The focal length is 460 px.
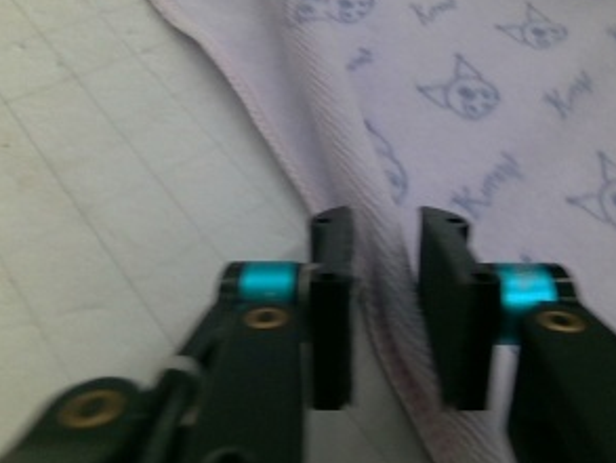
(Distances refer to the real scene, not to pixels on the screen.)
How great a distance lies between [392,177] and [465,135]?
1.37 inches

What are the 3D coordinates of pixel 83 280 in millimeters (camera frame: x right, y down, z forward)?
(-53, 12, 111)

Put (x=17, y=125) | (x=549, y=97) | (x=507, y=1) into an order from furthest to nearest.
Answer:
(x=507, y=1) > (x=549, y=97) > (x=17, y=125)

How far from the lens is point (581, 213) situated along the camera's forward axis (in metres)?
0.122

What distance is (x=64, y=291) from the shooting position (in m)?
0.109

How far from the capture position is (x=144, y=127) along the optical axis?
0.136 m

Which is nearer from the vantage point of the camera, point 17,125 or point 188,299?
point 188,299

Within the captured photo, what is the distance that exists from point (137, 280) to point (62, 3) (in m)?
0.113

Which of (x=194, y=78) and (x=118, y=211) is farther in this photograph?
(x=194, y=78)

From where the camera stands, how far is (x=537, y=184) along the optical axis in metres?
0.127

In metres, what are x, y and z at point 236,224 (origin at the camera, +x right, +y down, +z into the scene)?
(-0.018, -0.002, 0.122)

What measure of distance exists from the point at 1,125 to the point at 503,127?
0.149 m

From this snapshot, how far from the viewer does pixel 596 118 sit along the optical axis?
153 millimetres

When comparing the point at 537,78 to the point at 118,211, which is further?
the point at 537,78

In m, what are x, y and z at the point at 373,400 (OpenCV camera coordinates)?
(0.013, 0.034, 0.091)

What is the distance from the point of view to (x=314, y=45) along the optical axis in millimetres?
142

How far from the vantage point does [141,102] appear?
0.141 m

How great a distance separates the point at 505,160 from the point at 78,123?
0.125 m

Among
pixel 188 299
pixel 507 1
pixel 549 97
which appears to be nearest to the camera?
pixel 188 299

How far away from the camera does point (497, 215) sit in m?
0.117

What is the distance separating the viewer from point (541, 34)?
17.1cm
